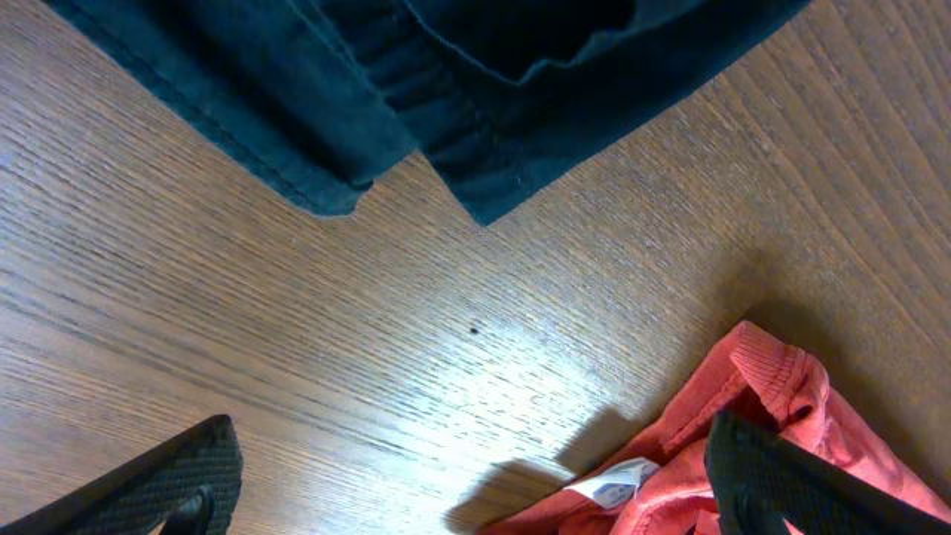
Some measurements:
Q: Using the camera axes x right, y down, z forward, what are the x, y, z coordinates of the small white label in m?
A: (0.056, 0.094, 0.204)
